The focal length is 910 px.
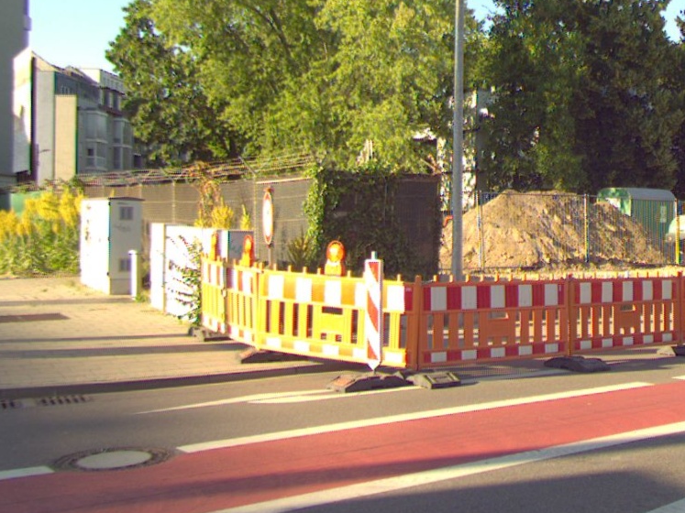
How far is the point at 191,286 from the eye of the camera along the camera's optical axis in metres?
14.1

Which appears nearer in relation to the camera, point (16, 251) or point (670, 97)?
point (16, 251)

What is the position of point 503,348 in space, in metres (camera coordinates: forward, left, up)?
(10.42, -1.88, -1.03)

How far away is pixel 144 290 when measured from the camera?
60.3 feet

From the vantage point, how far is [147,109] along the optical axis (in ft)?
167

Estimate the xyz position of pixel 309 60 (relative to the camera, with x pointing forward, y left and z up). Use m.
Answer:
(42.76, 1.40, 8.71)

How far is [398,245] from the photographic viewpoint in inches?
648

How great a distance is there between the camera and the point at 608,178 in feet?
158

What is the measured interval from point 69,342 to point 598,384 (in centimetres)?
671

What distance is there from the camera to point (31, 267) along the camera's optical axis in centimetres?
2394

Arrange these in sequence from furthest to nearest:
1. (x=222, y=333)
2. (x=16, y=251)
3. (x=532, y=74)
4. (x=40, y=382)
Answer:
(x=532, y=74), (x=16, y=251), (x=222, y=333), (x=40, y=382)

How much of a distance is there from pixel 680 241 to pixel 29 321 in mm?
17944

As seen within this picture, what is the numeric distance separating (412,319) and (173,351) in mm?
3921

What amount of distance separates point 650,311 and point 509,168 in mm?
30891

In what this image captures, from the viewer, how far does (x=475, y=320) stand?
1450 centimetres

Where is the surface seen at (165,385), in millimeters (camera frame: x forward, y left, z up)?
(9993, 1797, -1287)

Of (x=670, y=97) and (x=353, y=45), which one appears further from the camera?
(x=670, y=97)

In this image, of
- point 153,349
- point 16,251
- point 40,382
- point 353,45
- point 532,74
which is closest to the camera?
point 40,382

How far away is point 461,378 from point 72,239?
663 inches

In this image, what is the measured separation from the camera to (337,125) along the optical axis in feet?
133

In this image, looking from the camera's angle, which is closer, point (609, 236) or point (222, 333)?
point (222, 333)

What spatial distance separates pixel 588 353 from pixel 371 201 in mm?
5722

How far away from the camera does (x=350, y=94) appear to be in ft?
131
